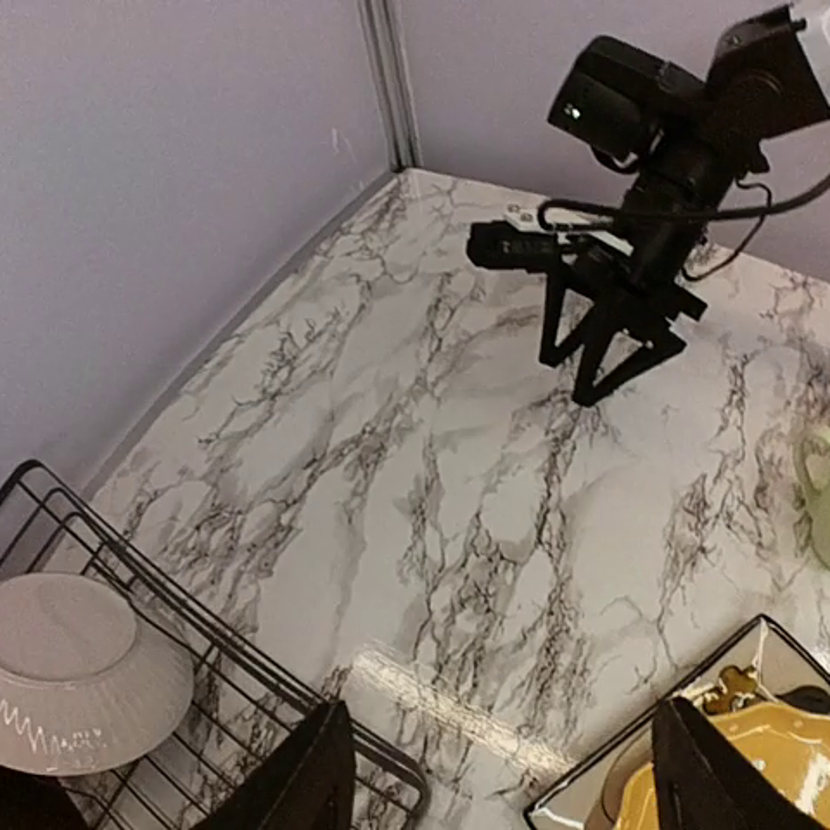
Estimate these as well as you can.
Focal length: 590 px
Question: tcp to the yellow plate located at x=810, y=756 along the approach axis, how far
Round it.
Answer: 12 centimetres.

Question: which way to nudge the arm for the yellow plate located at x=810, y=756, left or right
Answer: Right.

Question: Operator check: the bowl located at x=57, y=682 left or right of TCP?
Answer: Left.

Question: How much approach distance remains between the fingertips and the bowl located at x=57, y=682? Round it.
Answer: 11 centimetres.

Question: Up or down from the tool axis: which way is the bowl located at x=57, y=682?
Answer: Down.

